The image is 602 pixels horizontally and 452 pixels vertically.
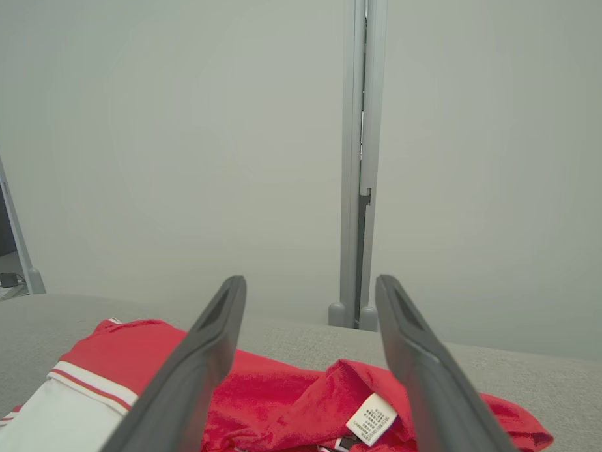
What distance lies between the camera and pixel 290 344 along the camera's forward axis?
360 millimetres

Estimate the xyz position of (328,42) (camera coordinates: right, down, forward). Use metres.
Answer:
(0.050, -0.331, 0.609)

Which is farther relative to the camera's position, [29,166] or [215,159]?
[29,166]

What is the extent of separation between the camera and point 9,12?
30.73 inches

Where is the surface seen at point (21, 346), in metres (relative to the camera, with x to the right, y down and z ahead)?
(-0.329, 0.141, 0.361)

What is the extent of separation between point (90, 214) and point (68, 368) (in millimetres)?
703

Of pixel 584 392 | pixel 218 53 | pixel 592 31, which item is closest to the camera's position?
pixel 584 392

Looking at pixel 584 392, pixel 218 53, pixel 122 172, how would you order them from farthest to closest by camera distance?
pixel 122 172, pixel 218 53, pixel 584 392

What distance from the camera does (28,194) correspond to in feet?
2.962

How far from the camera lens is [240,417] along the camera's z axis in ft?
0.751

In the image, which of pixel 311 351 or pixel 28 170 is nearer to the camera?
pixel 311 351

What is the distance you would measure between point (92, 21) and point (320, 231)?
2.224 feet

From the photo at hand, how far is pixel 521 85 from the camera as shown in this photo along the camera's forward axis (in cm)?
53.4

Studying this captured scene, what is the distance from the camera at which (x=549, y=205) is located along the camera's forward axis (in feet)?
1.815

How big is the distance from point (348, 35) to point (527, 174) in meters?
0.398

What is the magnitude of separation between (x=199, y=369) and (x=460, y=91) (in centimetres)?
63.1

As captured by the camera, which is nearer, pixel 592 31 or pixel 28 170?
pixel 592 31

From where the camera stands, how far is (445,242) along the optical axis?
2.032 ft

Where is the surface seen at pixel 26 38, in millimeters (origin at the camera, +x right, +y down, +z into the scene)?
(-657, -448, 785)

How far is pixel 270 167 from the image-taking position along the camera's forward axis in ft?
2.270

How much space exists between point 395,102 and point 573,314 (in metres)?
0.520

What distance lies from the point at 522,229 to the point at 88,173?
0.984 meters

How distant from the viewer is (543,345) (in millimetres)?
603
